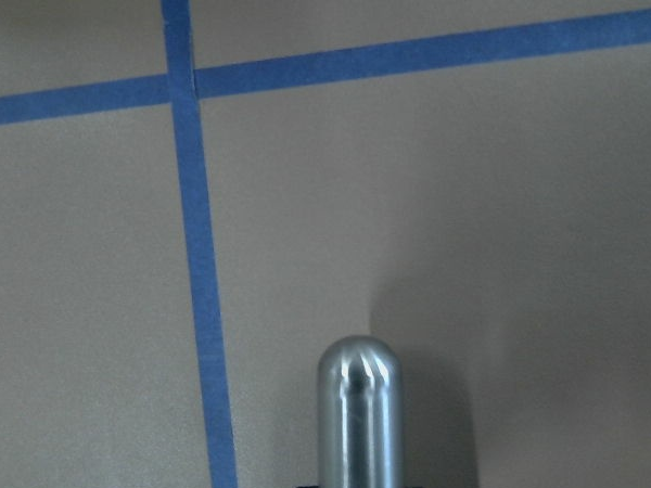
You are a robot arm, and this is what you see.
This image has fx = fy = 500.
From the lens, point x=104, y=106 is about 17.5 cm away.
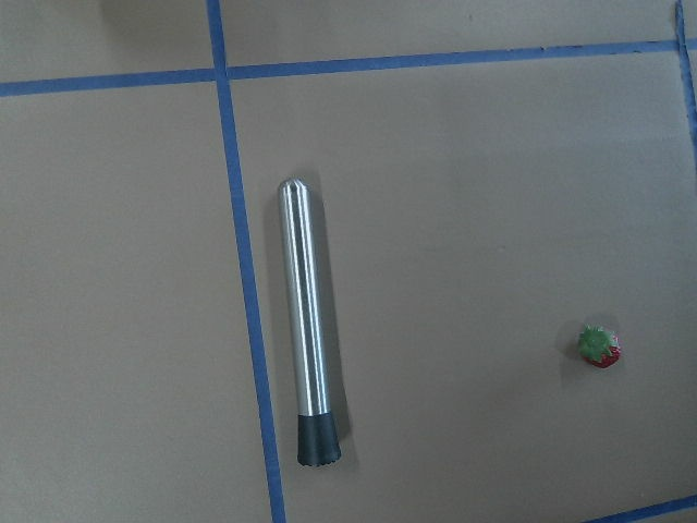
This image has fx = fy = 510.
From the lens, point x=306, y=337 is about 37.3 cm away.
